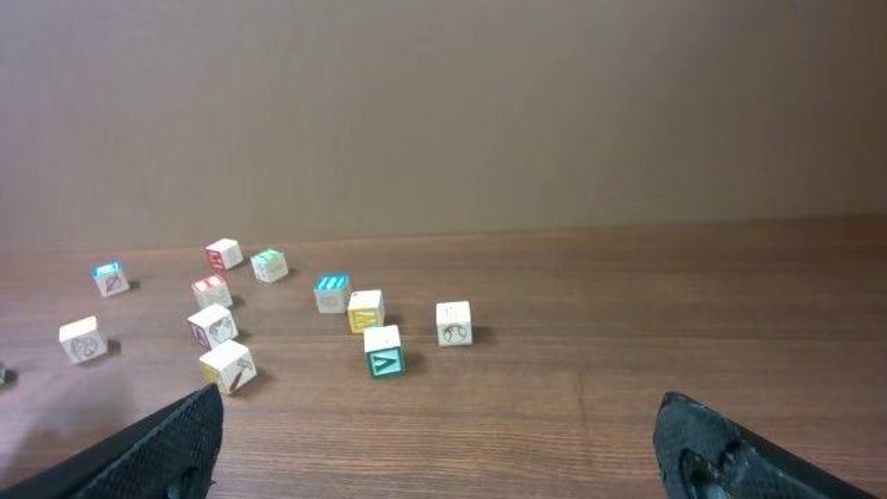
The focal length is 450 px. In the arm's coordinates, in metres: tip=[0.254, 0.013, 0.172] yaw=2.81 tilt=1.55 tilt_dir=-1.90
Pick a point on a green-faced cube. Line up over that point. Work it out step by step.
Green-faced cube: pixel (383, 351)
Spot straight below the gripper: below the image
Error right in the image ~ -0.060 m
Error up in the image ~ 0.226 m
Image right, in the arm's axes = (cos(yaw), sin(yaw)) = (cos(2.81), sin(2.81)) = (-0.946, 0.326)
Image up, in the arm's axes = (-sin(yaw), cos(yaw)) = (-0.326, -0.946)
Move = error right * image right + error up * image up = -0.060 * (-0.946, 0.326) + 0.226 * (-0.326, -0.946) = (-0.017, -0.233) m
New position = tip + move = (0.254, 0.013) + (-0.017, -0.233) = (0.237, -0.220) m
Length of the move = sqrt((-0.017)**2 + (-0.233)**2) = 0.234 m
Lined up before moving (within 0.02 m)? 0.234 >= 0.02, so no
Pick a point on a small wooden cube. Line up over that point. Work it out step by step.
Small wooden cube: pixel (226, 362)
Spot straight below the gripper: below the image
Error right in the image ~ -0.189 m
Error up in the image ~ 0.220 m
Image right, in the arm's axes = (cos(yaw), sin(yaw)) = (cos(2.81), sin(2.81)) = (-0.946, 0.326)
Image up, in the arm's axes = (-sin(yaw), cos(yaw)) = (-0.326, -0.946)
Move = error right * image right + error up * image up = -0.189 * (-0.946, 0.326) + 0.220 * (-0.326, -0.946) = (0.107, -0.270) m
New position = tip + move = (0.254, 0.013) + (0.107, -0.270) = (0.361, -0.257) m
Length of the move = sqrt(0.107**2 + (-0.270)**2) = 0.290 m
Lined up before moving (within 0.02 m)? 0.290 >= 0.02, so no
